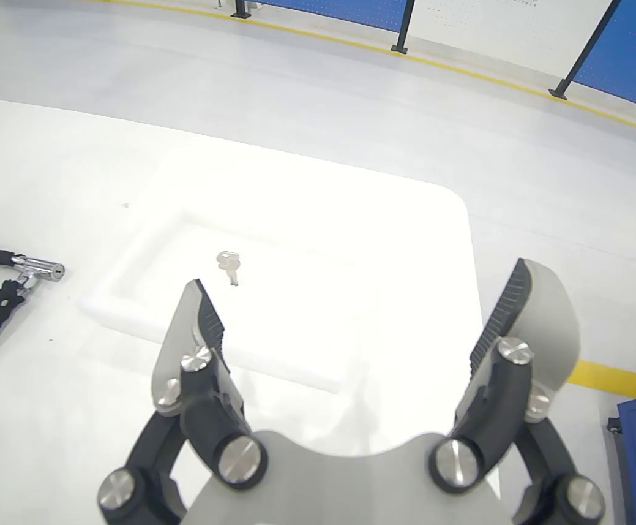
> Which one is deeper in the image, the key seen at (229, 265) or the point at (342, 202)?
the point at (342, 202)
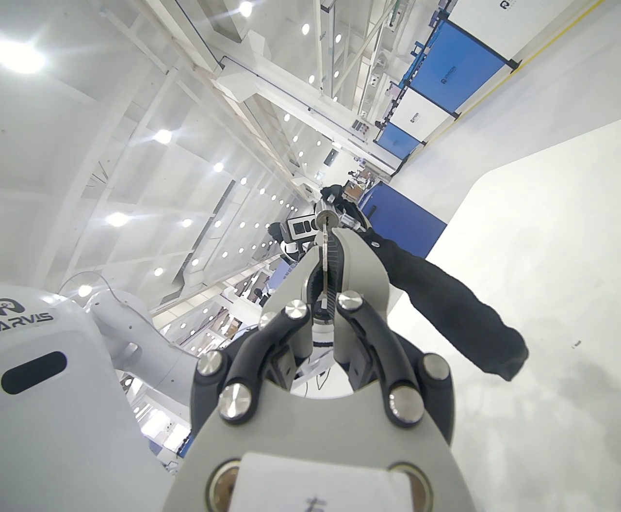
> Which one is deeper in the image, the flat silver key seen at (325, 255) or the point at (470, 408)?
the point at (470, 408)
